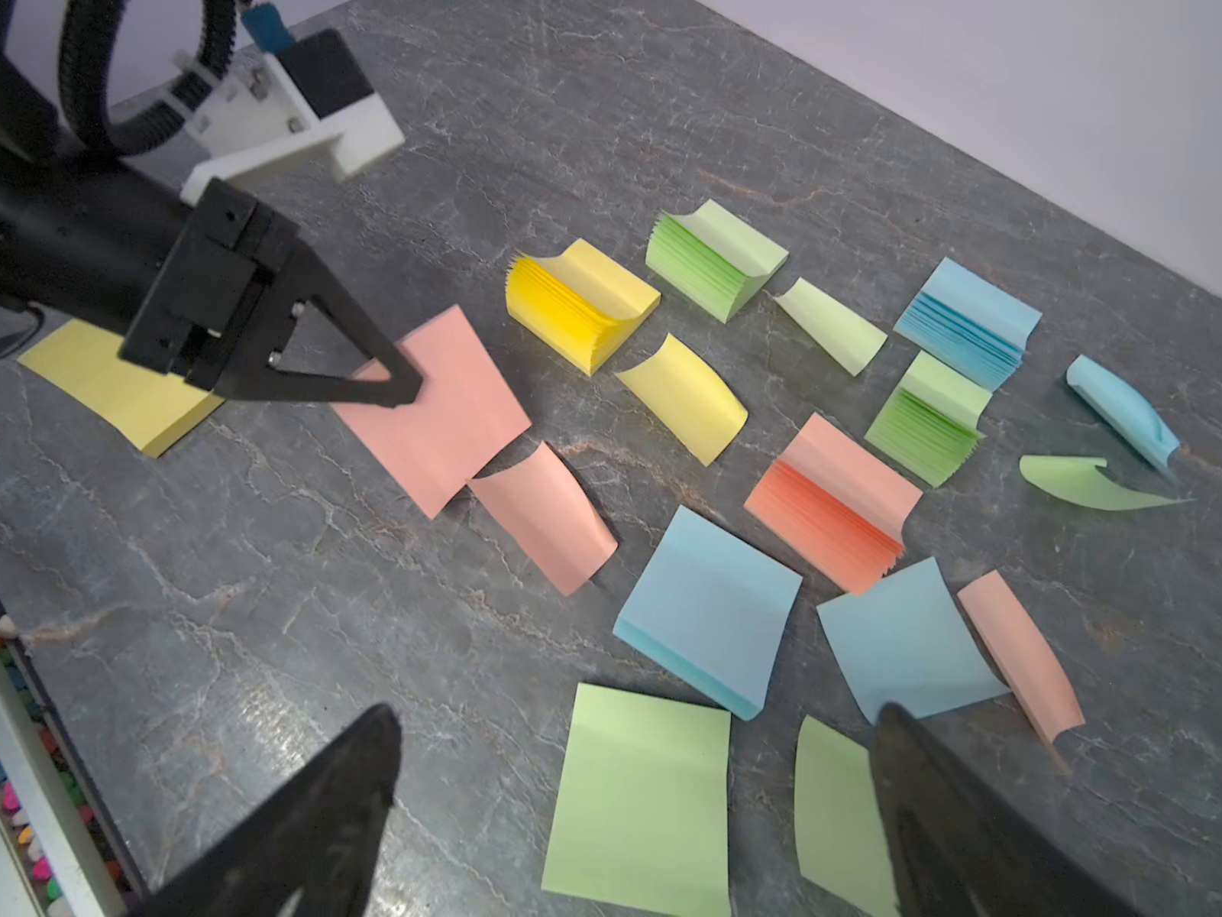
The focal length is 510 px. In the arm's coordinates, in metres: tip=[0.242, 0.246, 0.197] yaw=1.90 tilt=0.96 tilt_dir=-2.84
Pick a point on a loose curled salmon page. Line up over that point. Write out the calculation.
Loose curled salmon page: at (543, 516)
Going straight down, the gripper lands at: (617, 743)
Offset right in the picture ≈ -0.046 m
Offset up in the picture ≈ 0.110 m
Picture right, in the arm's axes = (cos(yaw), sin(yaw)) = (cos(1.90), sin(1.90)) = (-0.323, 0.946)
Picture up, in the arm's axes = (-sin(yaw), cos(yaw)) = (-0.946, -0.323)
Move = offset right × picture right + offset up × picture up = -0.046 × (-0.323, 0.946) + 0.110 × (-0.946, -0.323) = (-0.089, -0.079) m
New position = tip + move = (0.242, 0.246) + (-0.089, -0.079) = (0.153, 0.167) m
Length of the move = √((-0.089)² + (-0.079)²) = 0.119 m
Already lined up (within 0.02 m)? 0.119 ≥ 0.02, so no
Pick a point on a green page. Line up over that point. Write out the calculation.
Green page: at (839, 816)
Going straight down, the gripper lands at: (617, 743)
Offset right in the picture ≈ 0.107 m
Offset up in the picture ≈ -0.027 m
Picture right, in the arm's axes = (cos(yaw), sin(yaw)) = (cos(1.90), sin(1.90)) = (-0.323, 0.946)
Picture up, in the arm's axes = (-sin(yaw), cos(yaw)) = (-0.946, -0.323)
Move = offset right × picture right + offset up × picture up = 0.107 × (-0.323, 0.946) + (-0.027) × (-0.946, -0.323) = (-0.009, 0.110) m
New position = tip + move = (0.242, 0.246) + (-0.009, 0.110) = (0.233, 0.356) m
Length of the move = √((-0.009)² + 0.110²) = 0.110 m
Already lined up (within 0.02 m)? 0.110 ≥ 0.02, so no
